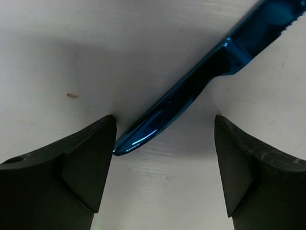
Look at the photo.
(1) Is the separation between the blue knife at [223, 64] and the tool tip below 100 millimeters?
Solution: Yes
